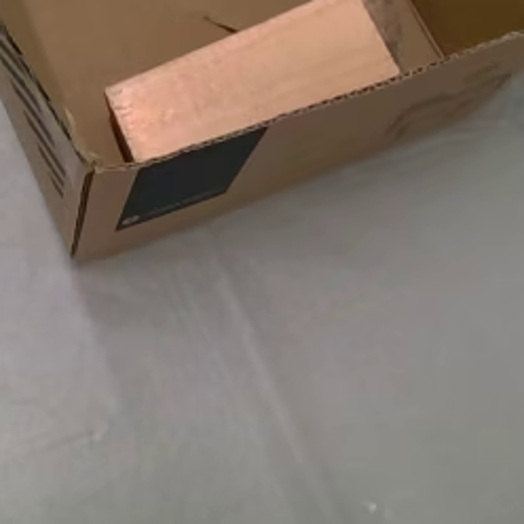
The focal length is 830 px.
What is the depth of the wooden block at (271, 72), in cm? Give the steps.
Real span ≈ 12.3 cm
Endpoints: (121, 135), (376, 29)
Span in the image = √((376 - 121)² + (135 - 29)²) = 276 px
Depth = focal length × real span / span in the image = 830 × 12.3 / 276 = 37.0 cm
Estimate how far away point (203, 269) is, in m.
0.388
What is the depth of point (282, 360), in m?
0.379
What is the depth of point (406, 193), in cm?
41.7
